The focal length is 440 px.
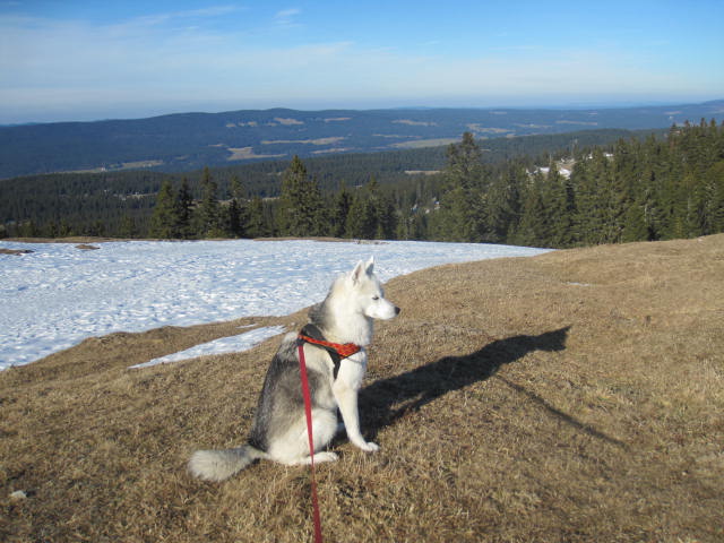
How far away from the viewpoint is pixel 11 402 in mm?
9562

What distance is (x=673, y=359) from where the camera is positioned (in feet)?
31.1

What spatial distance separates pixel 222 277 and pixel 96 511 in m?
23.3

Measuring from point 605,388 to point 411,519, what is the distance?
5.42 meters

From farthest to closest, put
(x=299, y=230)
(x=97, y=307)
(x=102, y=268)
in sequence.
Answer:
(x=299, y=230), (x=102, y=268), (x=97, y=307)

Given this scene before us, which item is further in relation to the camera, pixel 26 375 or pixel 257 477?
pixel 26 375

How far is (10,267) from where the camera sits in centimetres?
2819

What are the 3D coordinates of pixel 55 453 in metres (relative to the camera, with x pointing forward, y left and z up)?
(6.31, 4.40, -2.61)

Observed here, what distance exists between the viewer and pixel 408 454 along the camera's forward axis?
5.57 meters

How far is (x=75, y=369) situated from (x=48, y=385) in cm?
306

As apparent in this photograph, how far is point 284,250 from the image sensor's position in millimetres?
36531

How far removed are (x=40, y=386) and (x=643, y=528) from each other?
12.8 meters

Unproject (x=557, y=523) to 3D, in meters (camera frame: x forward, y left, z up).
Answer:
(4.49, -2.00, -2.58)

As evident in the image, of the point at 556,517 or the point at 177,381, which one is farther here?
the point at 177,381

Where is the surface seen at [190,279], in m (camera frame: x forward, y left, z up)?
(26.61, 10.39, -0.51)

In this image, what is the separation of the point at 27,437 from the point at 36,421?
3.32 ft

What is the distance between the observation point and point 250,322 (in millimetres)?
18797

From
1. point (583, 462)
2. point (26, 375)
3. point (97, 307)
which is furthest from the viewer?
point (97, 307)

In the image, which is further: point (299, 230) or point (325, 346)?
point (299, 230)

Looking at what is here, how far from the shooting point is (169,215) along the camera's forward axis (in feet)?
206

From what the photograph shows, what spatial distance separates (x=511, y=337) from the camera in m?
11.3

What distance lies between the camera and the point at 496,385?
8.08 m

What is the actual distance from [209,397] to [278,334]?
20.9 ft
